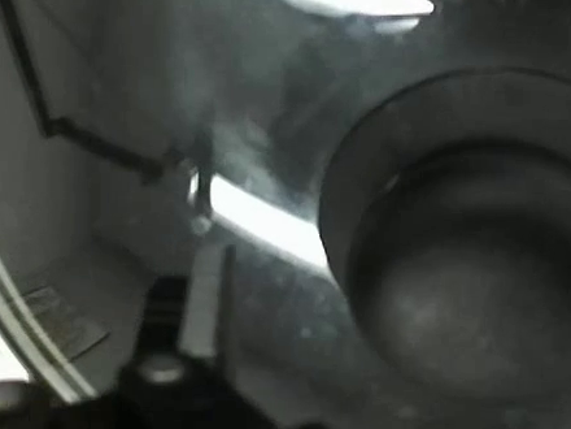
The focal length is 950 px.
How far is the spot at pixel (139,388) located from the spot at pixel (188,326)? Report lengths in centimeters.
1.8cm
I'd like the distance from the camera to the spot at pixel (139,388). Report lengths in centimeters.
11.7cm
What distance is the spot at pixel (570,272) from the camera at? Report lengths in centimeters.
14.7cm
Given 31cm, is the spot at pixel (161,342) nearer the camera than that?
Yes
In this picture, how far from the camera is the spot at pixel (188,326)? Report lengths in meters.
0.134m
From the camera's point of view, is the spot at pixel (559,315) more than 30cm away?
No
